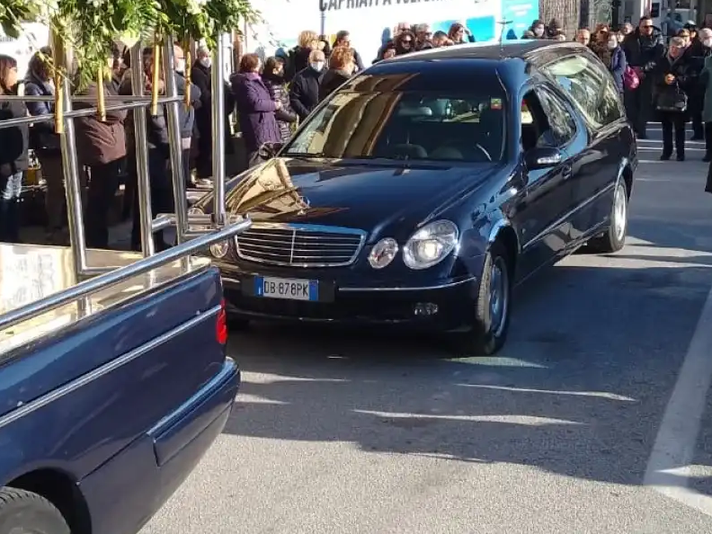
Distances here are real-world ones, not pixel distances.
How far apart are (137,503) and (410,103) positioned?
16.4ft

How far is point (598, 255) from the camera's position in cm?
1037

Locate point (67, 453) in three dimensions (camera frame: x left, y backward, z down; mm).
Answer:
(796, -3523, 516)

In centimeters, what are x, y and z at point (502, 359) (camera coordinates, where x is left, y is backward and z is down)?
(-82, -745, 52)

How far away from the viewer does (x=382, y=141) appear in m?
8.31

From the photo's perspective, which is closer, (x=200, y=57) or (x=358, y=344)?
(x=358, y=344)

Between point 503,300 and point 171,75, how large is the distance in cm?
381

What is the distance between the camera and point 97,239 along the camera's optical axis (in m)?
9.69

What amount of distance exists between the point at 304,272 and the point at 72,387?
145 inches

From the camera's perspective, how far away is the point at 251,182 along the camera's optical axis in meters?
7.85

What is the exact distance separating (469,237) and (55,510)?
158 inches

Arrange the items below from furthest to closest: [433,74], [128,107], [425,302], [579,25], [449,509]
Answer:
[579,25] > [433,74] > [425,302] > [449,509] > [128,107]

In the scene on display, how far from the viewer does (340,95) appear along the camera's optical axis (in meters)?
8.95

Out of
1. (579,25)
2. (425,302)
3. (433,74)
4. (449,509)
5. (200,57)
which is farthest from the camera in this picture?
(579,25)

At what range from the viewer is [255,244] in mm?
7313

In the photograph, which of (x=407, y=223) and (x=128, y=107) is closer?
(x=128, y=107)

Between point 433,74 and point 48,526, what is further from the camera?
point 433,74

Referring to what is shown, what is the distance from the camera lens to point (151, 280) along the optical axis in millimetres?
4218

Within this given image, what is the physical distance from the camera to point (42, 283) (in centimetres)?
438

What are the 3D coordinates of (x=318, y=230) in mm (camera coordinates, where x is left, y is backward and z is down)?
(212, -7191, -204)

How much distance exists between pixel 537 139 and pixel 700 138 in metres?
11.1

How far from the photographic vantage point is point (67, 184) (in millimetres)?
3946

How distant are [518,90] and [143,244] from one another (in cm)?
449
